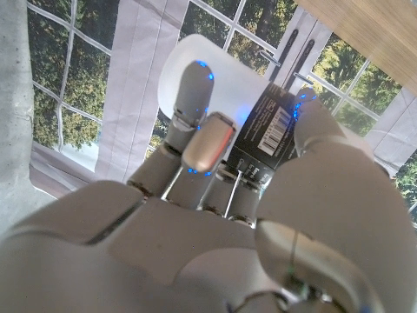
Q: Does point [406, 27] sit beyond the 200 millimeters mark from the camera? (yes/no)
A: Yes.
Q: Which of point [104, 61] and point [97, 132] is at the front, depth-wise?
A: Point [104, 61].
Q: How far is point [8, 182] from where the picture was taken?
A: 850 millimeters.
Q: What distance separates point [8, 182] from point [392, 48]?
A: 1223 millimeters.
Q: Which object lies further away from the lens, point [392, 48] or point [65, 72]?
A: Point [65, 72].
